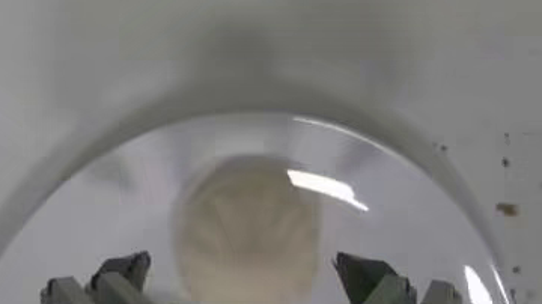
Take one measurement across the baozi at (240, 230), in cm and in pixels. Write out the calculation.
True size ≈ 8.3 cm
Edge pixels: (175, 225), (319, 238)
Size in the image = √((319 − 175)² + (238 − 225)²) = 145 px
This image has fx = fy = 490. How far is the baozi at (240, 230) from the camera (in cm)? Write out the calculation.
Depth = focal length × true size / size in the image = 490 × 8.3 / 145 = 28.0 cm
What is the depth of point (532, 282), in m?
0.310
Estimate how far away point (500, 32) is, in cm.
31.5
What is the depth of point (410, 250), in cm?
29.1
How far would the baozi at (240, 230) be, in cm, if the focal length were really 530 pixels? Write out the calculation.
Depth = focal length × true size / size in the image = 530 × 8.3 / 145 = 30.3 cm
